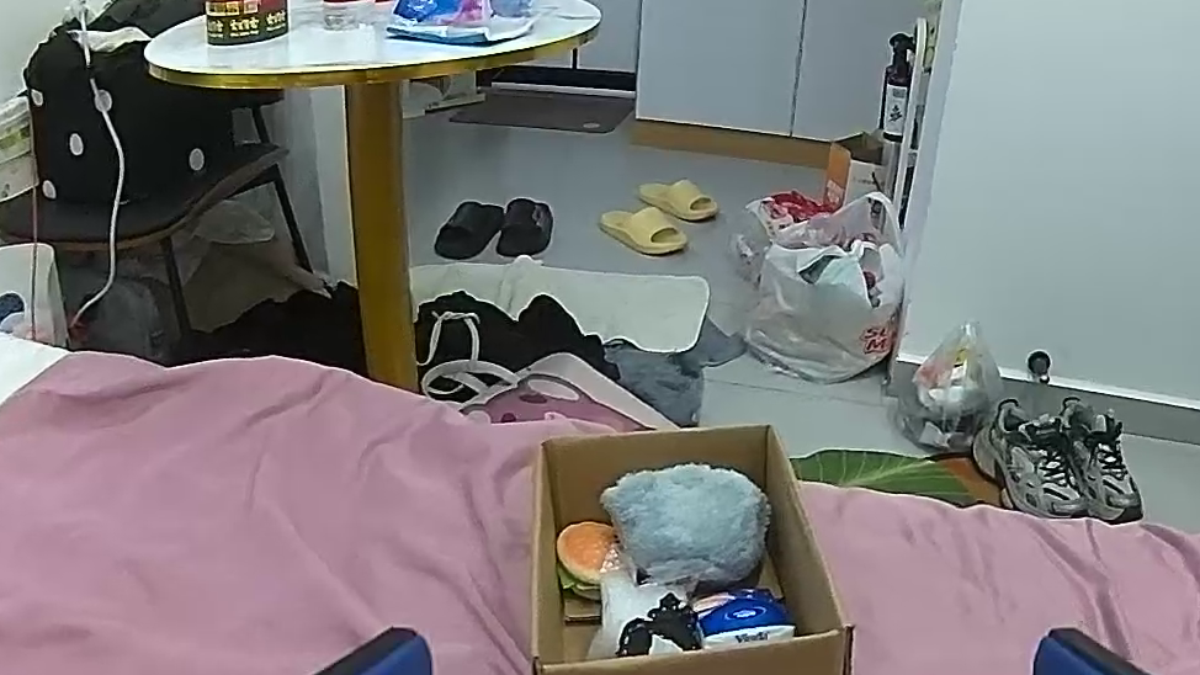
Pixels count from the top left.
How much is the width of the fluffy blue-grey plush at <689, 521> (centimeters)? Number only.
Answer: 9.6
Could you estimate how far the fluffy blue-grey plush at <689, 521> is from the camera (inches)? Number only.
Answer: 21.3
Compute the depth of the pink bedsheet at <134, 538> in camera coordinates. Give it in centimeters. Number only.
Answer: 56.7
